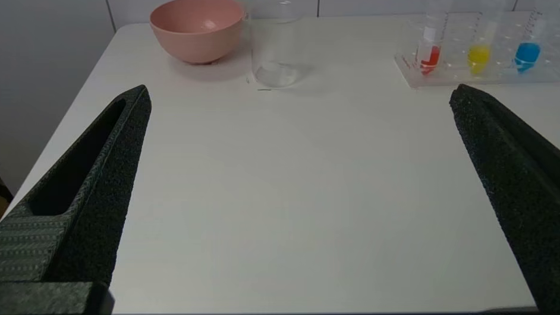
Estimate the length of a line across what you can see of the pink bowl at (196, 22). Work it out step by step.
Real span ≈ 12.8 cm
Edges: (152, 29), (240, 29)
Apparent span = 240 − 152 = 88 px
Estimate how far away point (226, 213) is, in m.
0.395
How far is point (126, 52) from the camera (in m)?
0.654
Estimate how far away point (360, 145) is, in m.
0.464
